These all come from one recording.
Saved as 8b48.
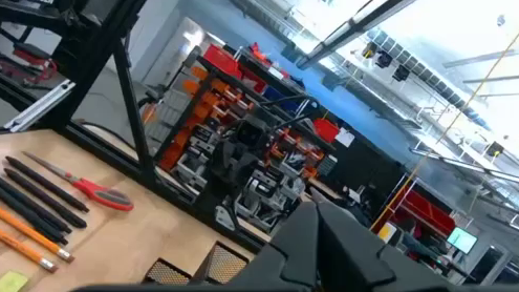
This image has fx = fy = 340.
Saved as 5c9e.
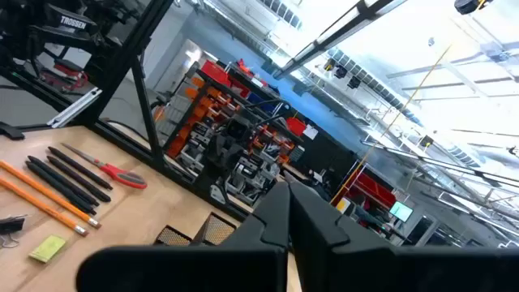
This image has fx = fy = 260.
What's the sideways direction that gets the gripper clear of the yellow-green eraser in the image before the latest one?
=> right
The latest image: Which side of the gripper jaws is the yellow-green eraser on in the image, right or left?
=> left
